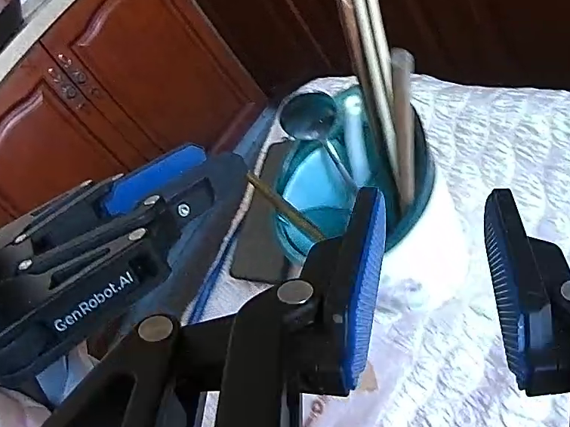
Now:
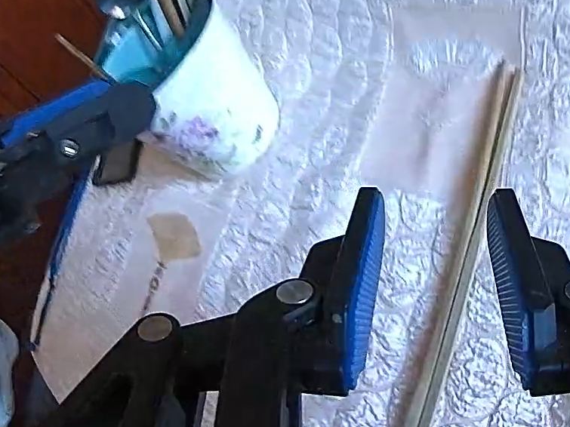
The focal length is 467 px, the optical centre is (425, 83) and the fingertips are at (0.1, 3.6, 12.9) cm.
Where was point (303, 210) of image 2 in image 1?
[501, 366]
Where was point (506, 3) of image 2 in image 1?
out of view
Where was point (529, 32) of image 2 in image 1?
out of view
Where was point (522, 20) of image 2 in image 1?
out of view
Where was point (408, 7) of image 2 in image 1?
out of view
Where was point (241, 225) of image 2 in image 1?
[428, 368]
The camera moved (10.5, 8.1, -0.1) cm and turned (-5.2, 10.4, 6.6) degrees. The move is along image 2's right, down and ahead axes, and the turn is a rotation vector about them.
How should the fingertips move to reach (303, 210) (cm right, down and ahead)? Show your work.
Same point in image 1: (501, 366)
Lens distortion: too large to triangulate
Depth by eye: about 30.3 cm
Right of the camera: about -8.4 cm
Down from the camera: about 8.7 cm
From the fingertips = (right, down, depth) - fingertips = (-8.4, 8.7, 30.3) - (0.1, 3.6, 12.9) = (-8.5, 5.1, 17.4) cm
If I closed now, would that point be between the fingertips? no
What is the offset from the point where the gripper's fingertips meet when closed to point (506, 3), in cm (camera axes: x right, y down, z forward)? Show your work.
Same point in image 1: out of view, so can't triangulate
Depth by eye: about 32.0 cm
Right of the camera: about 5.7 cm
Down from the camera: about -5.6 cm
From the fingertips = (right, down, depth) - fingertips = (5.7, -5.6, 32.0) - (0.1, 3.6, 12.9) = (5.6, -9.2, 19.1) cm
If I closed now, would that point be between the fingertips? no
